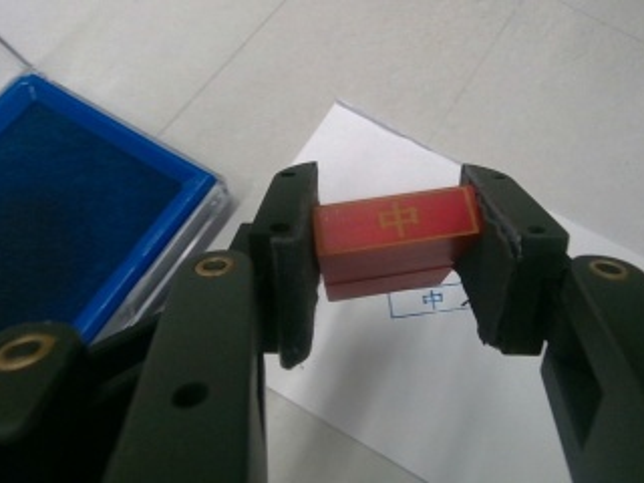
the shallow blue case at pixel [53, 212] z distance from camera:
6.0 inches
the spot at [359, 53] z distance from camera:
7.5 inches
the spot at [180, 127] z distance from camera:
7.0 inches
